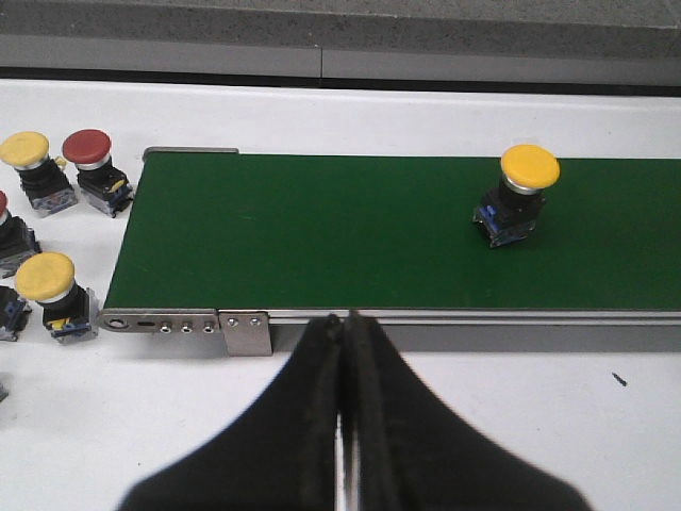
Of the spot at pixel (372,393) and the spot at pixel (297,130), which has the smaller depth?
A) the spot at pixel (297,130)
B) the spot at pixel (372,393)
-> B
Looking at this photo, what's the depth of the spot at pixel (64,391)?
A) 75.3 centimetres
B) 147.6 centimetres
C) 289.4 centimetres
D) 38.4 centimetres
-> D
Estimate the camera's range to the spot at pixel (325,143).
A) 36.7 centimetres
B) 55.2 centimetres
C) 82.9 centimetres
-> B
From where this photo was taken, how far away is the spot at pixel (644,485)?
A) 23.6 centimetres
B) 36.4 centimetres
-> B
